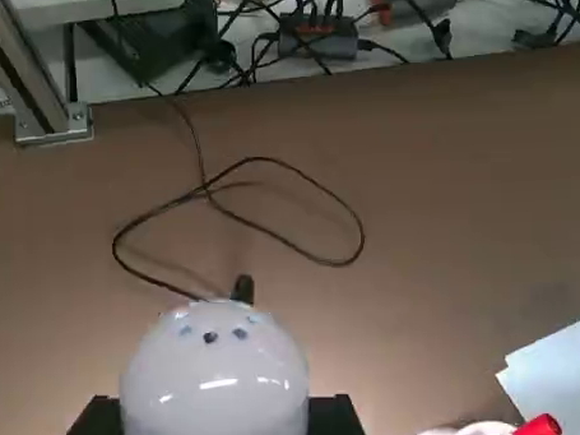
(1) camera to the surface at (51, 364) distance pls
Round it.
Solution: roughly 45 cm
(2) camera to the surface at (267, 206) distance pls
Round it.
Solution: roughly 53 cm
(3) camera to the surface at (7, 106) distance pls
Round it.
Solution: roughly 55 cm
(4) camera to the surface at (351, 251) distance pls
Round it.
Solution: roughly 52 cm
